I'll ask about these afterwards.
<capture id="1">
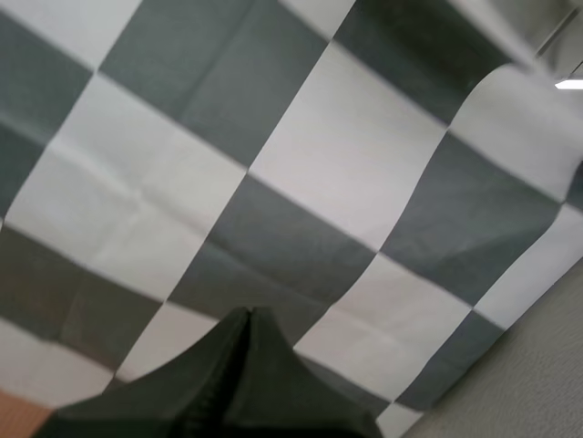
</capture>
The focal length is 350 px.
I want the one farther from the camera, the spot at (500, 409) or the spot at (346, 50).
the spot at (500, 409)
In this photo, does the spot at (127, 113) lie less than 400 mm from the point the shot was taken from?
yes
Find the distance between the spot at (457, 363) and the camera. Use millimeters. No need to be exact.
449 mm
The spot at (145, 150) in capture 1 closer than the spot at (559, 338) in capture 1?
yes
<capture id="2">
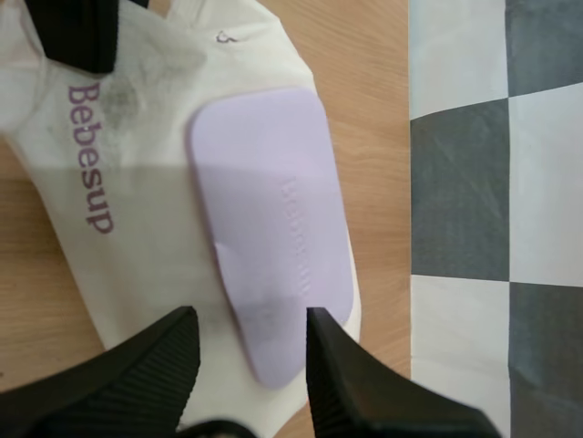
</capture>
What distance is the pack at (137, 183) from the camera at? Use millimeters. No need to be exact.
119 mm
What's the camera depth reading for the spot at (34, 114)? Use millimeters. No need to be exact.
116 mm
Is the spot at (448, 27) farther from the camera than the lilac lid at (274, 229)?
yes
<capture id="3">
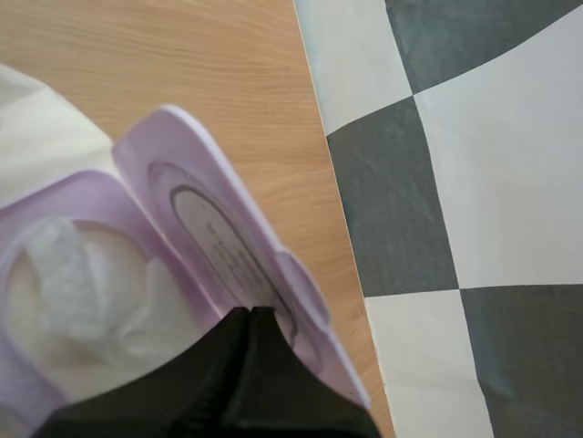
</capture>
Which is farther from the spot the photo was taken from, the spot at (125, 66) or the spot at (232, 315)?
the spot at (125, 66)
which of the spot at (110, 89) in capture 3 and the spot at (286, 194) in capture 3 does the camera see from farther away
the spot at (286, 194) in capture 3
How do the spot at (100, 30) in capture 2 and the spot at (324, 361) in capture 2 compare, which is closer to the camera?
the spot at (324, 361) in capture 2
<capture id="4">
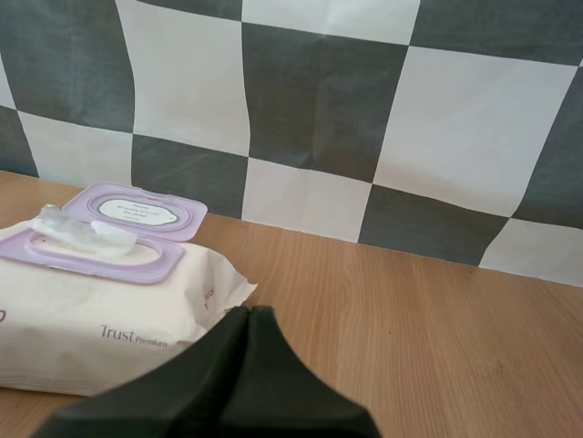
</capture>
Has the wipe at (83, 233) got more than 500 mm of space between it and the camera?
no
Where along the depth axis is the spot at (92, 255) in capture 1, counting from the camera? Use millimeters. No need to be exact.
336 mm
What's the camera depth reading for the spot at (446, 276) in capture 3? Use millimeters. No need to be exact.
273 mm
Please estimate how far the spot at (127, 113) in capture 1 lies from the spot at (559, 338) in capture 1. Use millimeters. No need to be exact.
508 mm
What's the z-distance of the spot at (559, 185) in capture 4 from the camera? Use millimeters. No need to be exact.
371 mm
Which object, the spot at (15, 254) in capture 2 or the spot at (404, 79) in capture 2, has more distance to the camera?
the spot at (404, 79) in capture 2
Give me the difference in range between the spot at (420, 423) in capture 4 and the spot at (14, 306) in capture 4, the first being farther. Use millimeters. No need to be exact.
43 mm
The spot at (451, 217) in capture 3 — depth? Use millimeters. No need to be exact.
265 mm
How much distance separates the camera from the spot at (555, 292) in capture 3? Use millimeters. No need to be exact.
208 mm
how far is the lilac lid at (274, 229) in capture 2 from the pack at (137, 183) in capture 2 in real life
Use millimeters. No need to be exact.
54 mm
